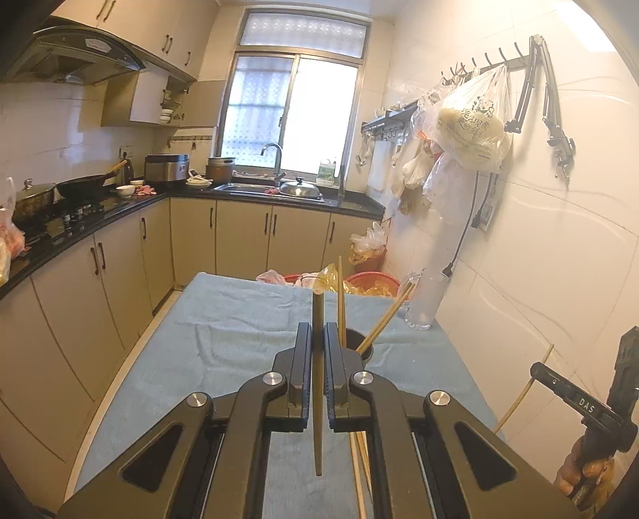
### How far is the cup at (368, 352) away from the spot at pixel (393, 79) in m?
I'd say 1.97 meters.

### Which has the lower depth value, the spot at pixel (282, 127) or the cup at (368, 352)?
The cup at (368, 352) is closer to the camera.

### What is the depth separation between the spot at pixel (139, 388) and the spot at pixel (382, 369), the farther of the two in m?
0.17 meters farther.

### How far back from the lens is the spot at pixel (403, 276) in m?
Maybe 1.18 meters.

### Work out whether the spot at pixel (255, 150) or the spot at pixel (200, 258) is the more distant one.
The spot at pixel (255, 150) is further.

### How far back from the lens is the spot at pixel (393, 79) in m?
Depth: 1.43 meters.

